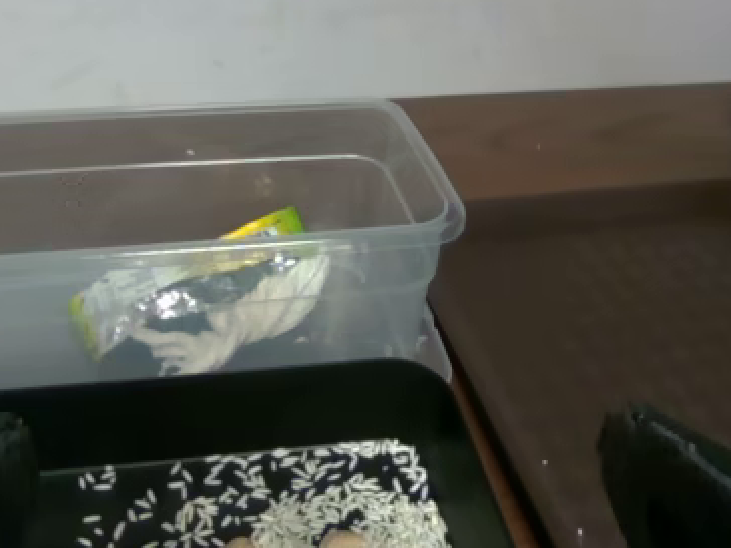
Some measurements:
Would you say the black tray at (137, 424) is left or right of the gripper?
Left
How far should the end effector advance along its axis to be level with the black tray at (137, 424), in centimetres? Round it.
13 cm
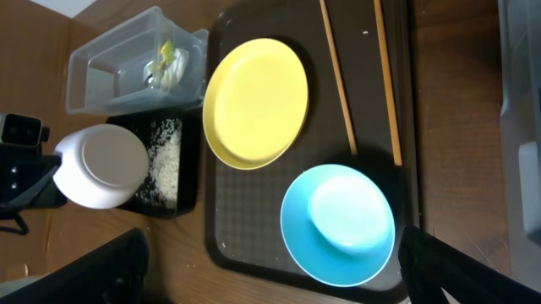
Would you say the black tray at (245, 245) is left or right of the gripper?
Left
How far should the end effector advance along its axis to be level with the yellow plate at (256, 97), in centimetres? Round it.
32 cm
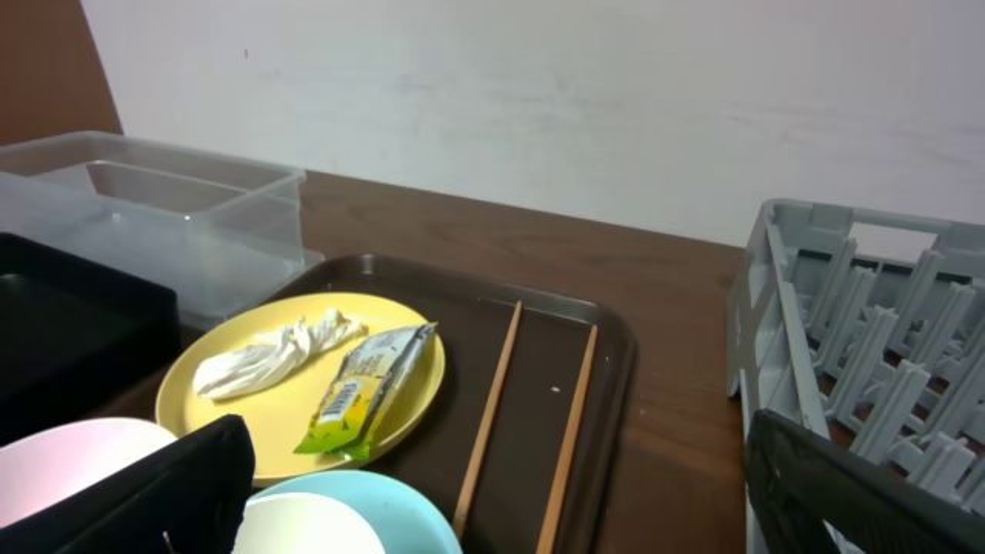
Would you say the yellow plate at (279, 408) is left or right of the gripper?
Left
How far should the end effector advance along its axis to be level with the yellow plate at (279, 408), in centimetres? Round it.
19 cm
